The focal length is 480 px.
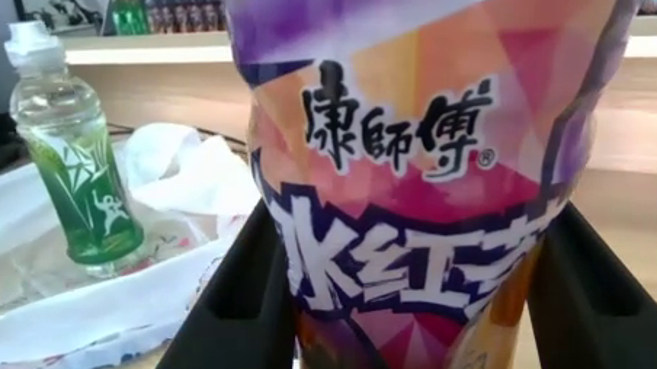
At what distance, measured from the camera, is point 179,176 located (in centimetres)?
43.7

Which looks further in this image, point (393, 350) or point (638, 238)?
point (638, 238)

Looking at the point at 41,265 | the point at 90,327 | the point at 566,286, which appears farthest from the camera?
the point at 41,265

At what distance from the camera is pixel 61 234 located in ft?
1.708

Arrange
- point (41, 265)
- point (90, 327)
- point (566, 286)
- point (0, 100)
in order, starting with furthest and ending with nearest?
1. point (0, 100)
2. point (41, 265)
3. point (90, 327)
4. point (566, 286)

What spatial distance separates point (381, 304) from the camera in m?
0.076

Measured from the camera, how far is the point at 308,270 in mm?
77

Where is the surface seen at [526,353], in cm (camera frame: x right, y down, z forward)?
(13.5, 11.5, 30.7)

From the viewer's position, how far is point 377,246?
2.73 inches

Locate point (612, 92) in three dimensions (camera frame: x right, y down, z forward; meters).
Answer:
(0.299, -0.097, 0.471)

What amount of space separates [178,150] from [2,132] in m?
0.615

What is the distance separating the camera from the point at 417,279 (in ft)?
0.237

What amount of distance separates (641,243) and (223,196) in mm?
371

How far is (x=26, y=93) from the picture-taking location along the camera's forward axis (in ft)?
1.307

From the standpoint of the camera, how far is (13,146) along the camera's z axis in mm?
849

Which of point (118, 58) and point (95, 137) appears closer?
point (95, 137)

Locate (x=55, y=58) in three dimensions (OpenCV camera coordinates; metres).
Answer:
(-0.216, -0.101, 0.402)

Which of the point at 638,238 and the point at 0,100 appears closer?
the point at 638,238

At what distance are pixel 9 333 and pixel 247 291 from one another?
321 millimetres

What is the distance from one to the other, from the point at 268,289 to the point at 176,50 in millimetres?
565

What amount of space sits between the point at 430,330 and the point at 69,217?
0.434 meters

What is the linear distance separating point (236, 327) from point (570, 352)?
56 mm

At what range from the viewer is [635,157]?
49.4 centimetres
